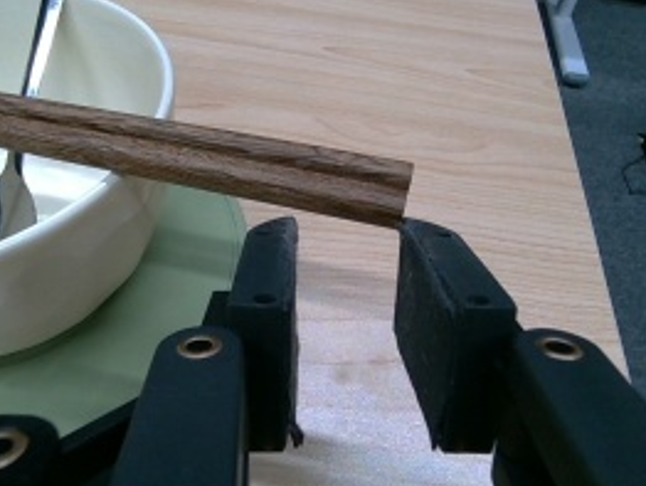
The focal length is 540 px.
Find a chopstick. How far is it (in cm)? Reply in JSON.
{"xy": [339, 183], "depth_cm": 8.5}
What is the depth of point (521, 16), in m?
0.318
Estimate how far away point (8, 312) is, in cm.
11.5
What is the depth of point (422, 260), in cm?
9.1
